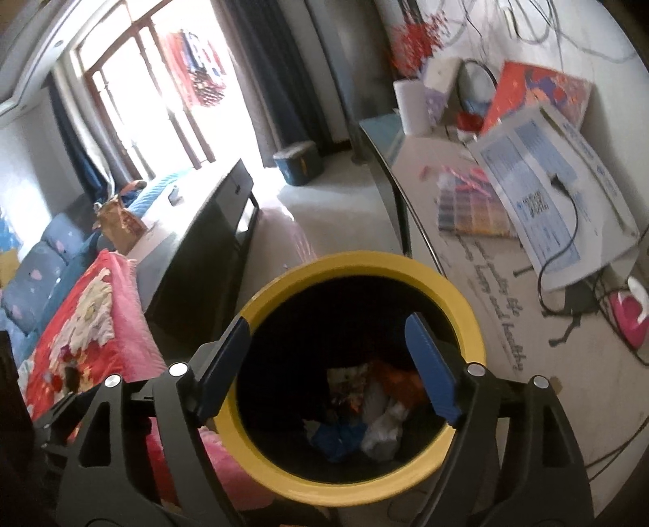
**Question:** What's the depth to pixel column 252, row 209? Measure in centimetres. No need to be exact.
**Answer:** approximately 154 cm

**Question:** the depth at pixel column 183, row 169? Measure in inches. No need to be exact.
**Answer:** approximately 80 in

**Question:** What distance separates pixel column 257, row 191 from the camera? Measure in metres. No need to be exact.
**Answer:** approximately 1.92 m

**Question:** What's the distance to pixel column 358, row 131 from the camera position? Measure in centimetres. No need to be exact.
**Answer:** approximately 155 cm

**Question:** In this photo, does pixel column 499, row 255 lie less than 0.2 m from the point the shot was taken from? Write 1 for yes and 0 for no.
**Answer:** 0

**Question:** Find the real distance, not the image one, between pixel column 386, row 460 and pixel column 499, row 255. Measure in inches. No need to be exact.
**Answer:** approximately 13 in

